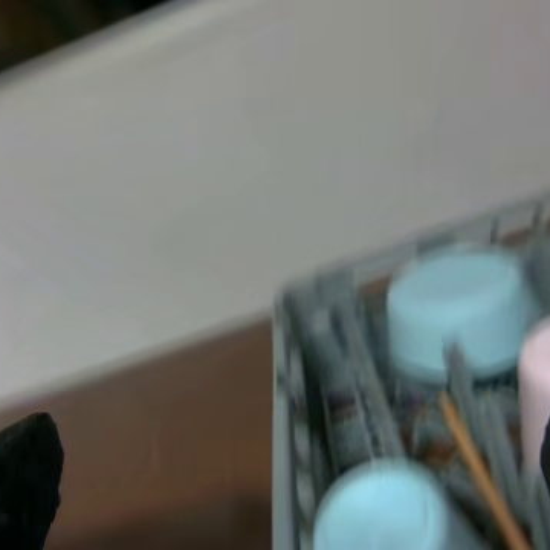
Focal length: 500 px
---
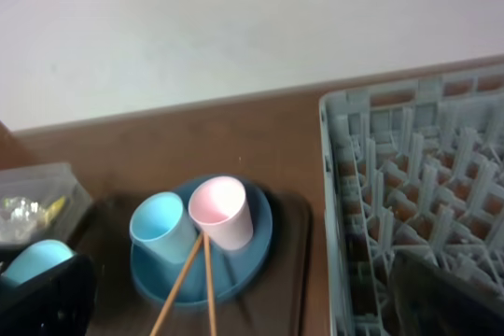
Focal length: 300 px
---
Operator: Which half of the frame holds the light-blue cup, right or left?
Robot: Left
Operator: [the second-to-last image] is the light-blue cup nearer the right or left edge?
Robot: Right
